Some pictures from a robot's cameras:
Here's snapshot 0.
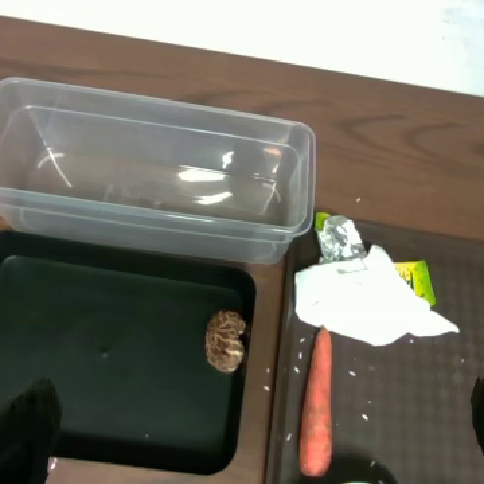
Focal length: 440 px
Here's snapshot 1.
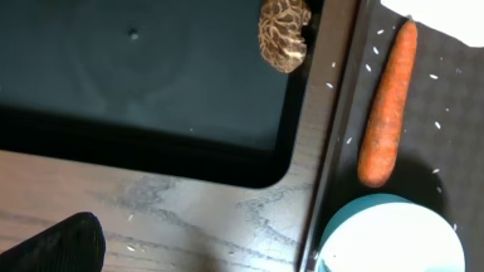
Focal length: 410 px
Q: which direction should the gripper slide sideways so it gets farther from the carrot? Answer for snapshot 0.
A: Left.
